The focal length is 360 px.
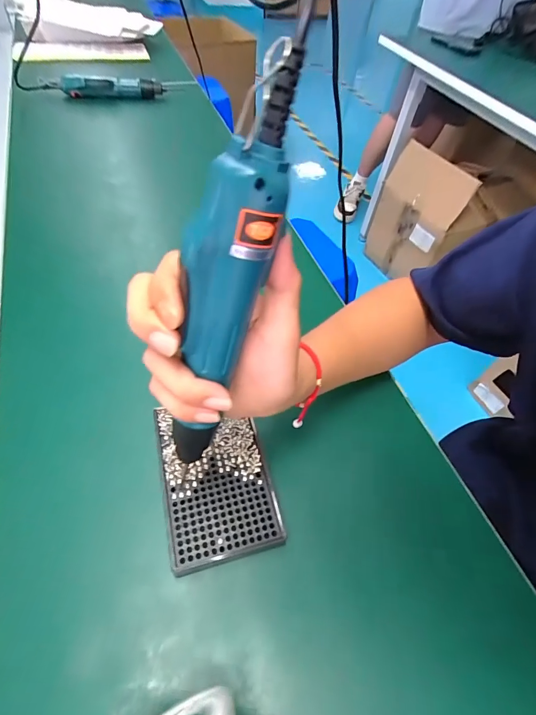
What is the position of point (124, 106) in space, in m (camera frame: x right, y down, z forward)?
(-0.310, -0.540, 0.786)

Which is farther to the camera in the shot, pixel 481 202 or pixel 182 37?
pixel 182 37

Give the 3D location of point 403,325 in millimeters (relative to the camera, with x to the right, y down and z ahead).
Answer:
(130, -30, 350)

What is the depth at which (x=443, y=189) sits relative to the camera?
118.0 cm

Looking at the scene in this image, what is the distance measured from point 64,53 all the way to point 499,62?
3.922ft

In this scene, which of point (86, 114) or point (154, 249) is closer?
point (154, 249)

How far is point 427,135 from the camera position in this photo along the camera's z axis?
1.457 metres

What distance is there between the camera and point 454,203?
1207 mm

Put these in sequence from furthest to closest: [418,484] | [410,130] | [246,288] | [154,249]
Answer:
[410,130] → [154,249] → [418,484] → [246,288]

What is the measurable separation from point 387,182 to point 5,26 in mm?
1290

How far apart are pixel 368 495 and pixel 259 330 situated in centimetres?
21.6

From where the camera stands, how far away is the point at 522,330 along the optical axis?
293 millimetres

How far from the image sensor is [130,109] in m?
0.786

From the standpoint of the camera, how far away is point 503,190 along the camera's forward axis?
126.4 centimetres

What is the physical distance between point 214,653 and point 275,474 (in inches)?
5.54

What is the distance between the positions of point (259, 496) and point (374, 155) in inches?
66.41

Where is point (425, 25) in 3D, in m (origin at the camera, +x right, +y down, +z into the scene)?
(0.493, -1.038, 1.142)

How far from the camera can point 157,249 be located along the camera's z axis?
1.689 feet

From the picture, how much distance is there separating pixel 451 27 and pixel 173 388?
151.0cm

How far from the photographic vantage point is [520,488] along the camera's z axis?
39.3 cm

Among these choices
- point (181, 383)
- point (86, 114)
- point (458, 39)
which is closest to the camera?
point (181, 383)

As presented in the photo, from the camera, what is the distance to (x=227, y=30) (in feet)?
4.726

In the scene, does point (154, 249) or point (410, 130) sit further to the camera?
point (410, 130)
